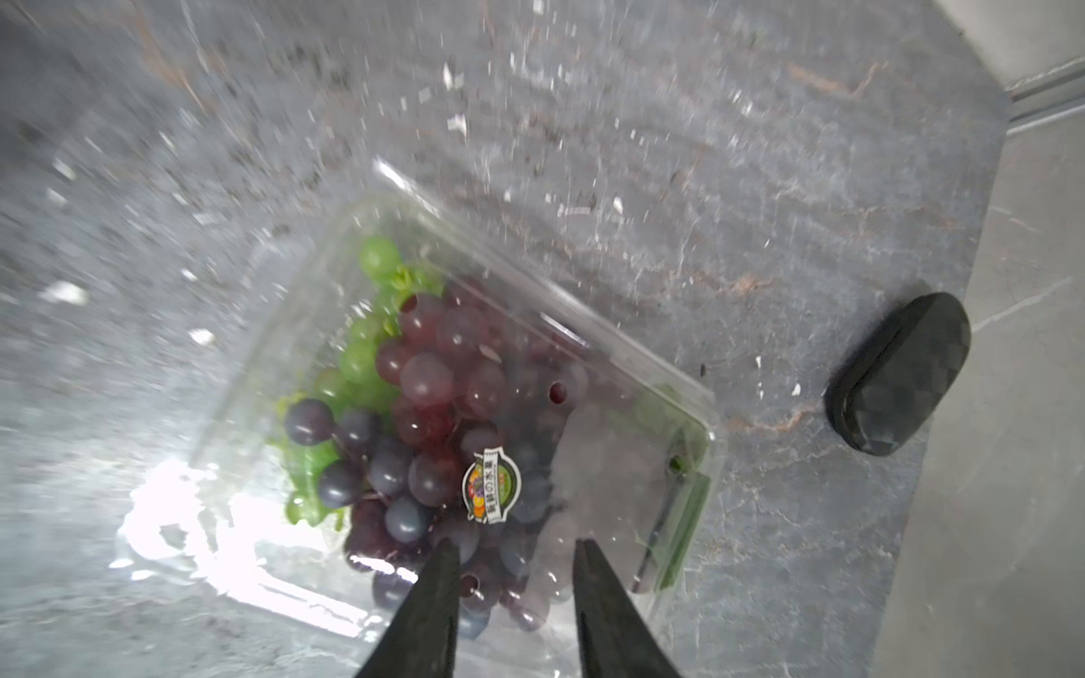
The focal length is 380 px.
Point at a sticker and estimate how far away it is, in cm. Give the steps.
Pixel: (491, 478)
Edges: (462, 485), (520, 485)
Span in pixels = 520 - 462 = 58 px
Actual span ≈ 2.2 cm
Distance = focal length × actual span / span in pixels = 380 × 2.2 / 58 = 14.4 cm
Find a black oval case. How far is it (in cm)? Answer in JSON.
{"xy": [887, 391], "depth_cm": 29.8}
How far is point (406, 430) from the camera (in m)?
0.147
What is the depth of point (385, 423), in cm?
15.6
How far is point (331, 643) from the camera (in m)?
0.202
